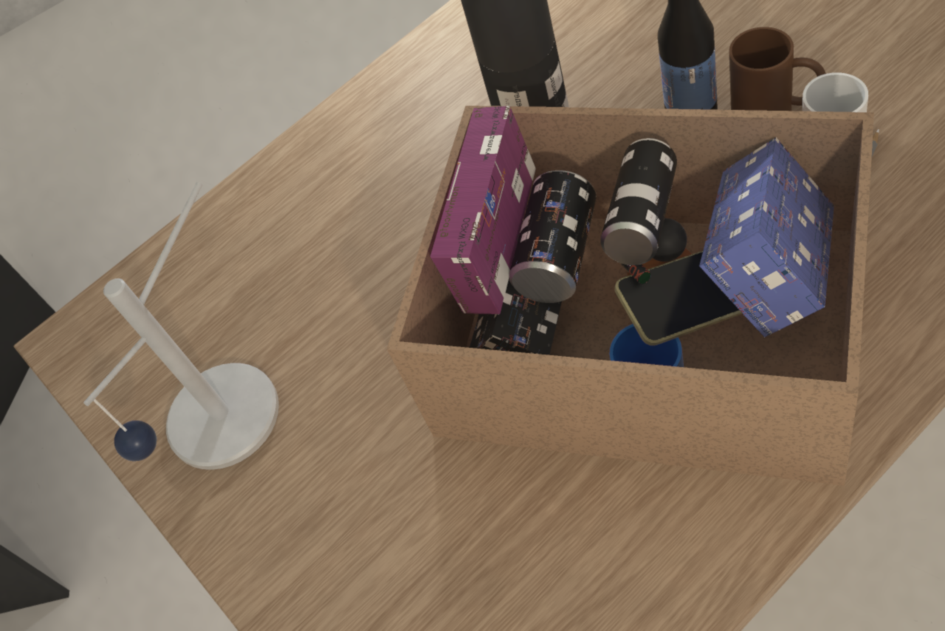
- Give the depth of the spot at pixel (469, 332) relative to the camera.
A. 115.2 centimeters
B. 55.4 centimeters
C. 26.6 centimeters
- A
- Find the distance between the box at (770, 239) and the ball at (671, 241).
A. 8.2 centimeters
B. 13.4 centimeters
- B
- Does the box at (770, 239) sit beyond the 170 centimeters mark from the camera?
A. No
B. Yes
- A
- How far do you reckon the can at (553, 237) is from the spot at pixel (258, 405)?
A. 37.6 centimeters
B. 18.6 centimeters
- A
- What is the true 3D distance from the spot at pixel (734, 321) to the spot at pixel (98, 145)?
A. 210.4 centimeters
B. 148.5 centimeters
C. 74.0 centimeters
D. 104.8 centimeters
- A
